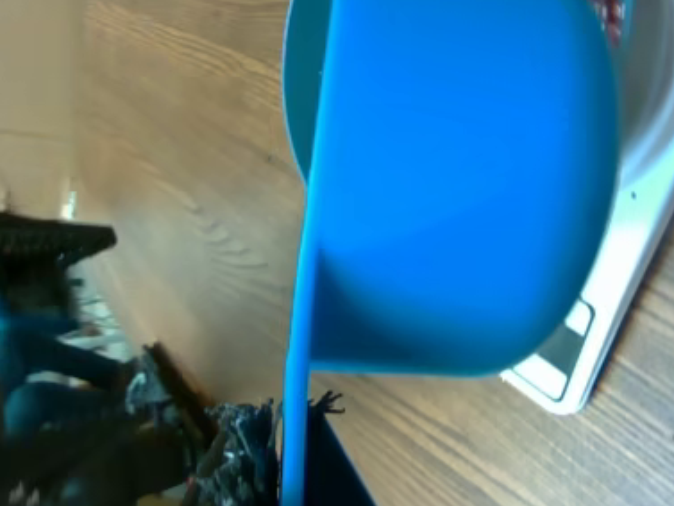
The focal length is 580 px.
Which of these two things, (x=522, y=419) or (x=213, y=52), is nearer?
(x=522, y=419)

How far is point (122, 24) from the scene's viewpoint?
724 mm

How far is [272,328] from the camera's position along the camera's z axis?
49.4 cm

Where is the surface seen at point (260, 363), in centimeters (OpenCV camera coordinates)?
(-6.9, 9.7, 51.5)

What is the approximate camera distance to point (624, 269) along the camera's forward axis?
0.808ft

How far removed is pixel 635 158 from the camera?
223 millimetres

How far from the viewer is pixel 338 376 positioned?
1.411 feet

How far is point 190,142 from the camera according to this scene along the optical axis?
1.945 feet

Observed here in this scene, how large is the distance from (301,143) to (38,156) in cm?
75.3

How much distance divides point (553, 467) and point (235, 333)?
1.044ft

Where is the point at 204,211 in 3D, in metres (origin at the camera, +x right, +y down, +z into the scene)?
(-0.134, -0.042, 0.578)

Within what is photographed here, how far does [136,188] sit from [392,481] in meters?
0.49

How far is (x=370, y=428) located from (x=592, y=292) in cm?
20.2

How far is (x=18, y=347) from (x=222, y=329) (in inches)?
10.87

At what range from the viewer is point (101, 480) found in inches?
19.75

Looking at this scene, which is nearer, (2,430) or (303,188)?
(2,430)

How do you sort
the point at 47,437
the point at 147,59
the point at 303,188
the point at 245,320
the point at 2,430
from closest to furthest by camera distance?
the point at 47,437 < the point at 2,430 < the point at 303,188 < the point at 245,320 < the point at 147,59

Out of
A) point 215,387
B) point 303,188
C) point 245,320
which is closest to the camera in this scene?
point 303,188

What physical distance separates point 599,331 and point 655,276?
3.3 centimetres

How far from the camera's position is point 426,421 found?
36.8cm

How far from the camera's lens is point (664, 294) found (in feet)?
0.84

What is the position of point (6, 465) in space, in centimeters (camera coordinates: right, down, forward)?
(-12.9, 8.3, 22.1)

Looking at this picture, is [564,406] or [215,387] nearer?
[564,406]
